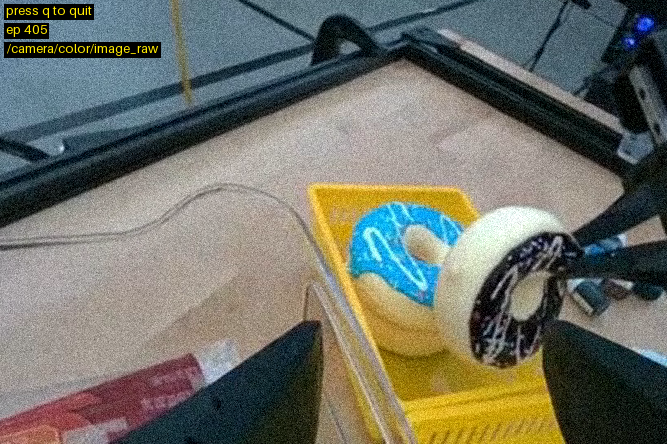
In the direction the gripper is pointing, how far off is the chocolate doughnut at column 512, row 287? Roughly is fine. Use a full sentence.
Along where the gripper points, the separation between its tips and the chocolate doughnut at column 512, row 287 is 0.11 meters.
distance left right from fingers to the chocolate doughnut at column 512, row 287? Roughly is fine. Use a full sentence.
Laterally, the chocolate doughnut at column 512, row 287 lies away from the gripper tips by 0.04 meters to the right.
